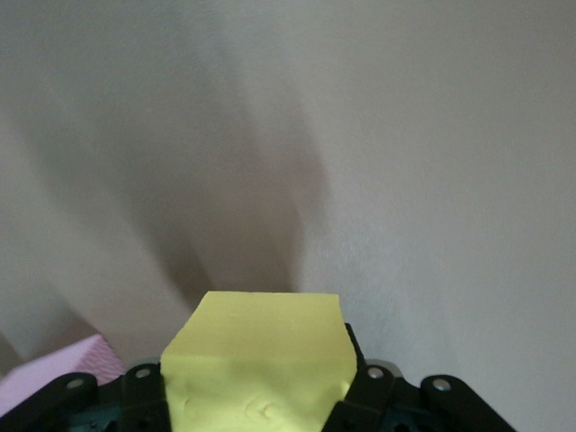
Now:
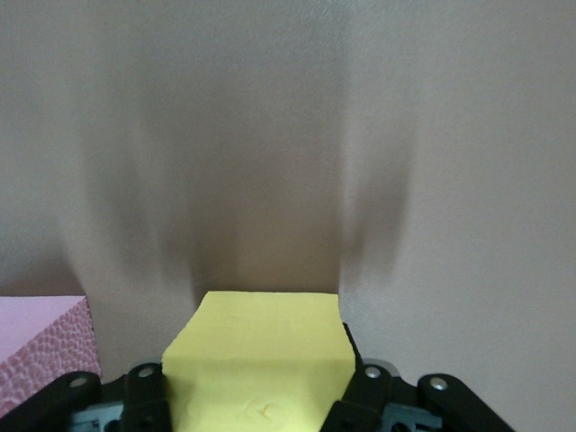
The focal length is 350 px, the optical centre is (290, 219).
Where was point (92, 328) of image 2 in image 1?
[116, 356]
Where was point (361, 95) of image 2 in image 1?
[231, 97]
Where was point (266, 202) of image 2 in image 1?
[200, 206]
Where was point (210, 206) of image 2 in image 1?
[159, 227]
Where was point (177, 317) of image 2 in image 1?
[175, 321]
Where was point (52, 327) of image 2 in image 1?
[80, 363]
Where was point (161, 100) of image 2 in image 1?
[87, 163]
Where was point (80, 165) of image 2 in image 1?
[50, 236]
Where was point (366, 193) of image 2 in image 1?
[271, 168]
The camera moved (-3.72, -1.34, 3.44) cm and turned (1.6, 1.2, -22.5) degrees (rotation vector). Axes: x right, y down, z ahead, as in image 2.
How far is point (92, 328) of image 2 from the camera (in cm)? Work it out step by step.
Same point in image 1: (116, 356)
Lens distortion: small
Corrected for the turn = (116, 356) rotated by (-1.6, -1.2, 22.5) degrees = (63, 288)
Shift in y = 288 − 328 = -40 px
Pixels from centre = 288 − 219 = 69 px
Depth = (focal length × move down − pixels from centre × move ahead) ÷ shift = (350 × (-1.34) − 69 × 3.44) ÷ (-40) = (-469 − 237.36) ÷ (-40) = -706.36 ÷ (-40) = 17.7 cm
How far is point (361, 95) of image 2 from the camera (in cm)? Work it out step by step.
Same point in image 1: (231, 97)
Lens distortion: small
Corrected for the turn = (231, 97) rotated by (-1.6, -1.2, 22.5) degrees = (273, 93)
Shift in x = 273 − 361 = -88 px
Pixels from centre = 273 − 290 = -17 px
Depth = (focal length × move right − pixels from centre × move ahead) ÷ shift = (350 × (-3.72) − (-17) × 3.44) ÷ (-88) = (-1302 − (-58.48)) ÷ (-88) = -1243.52 ÷ (-88) = 14.1 cm
